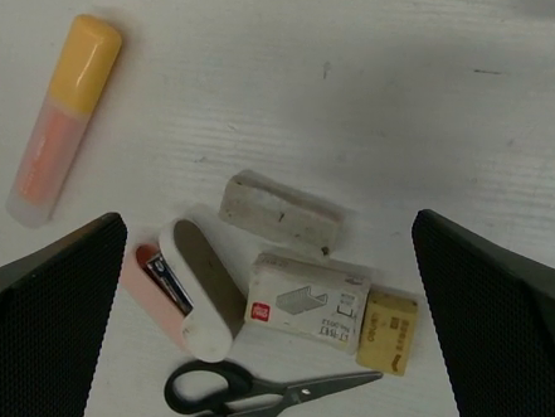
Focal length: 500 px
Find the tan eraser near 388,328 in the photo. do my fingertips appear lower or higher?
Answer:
Higher.
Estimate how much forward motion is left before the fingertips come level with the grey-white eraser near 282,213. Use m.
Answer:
Approximately 0.038 metres.
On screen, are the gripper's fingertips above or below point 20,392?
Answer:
Above.
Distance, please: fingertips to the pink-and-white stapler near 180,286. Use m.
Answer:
Approximately 0.101 metres.
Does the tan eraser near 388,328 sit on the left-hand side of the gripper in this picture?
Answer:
No.
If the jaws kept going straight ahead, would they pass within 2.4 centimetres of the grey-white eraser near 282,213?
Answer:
No.
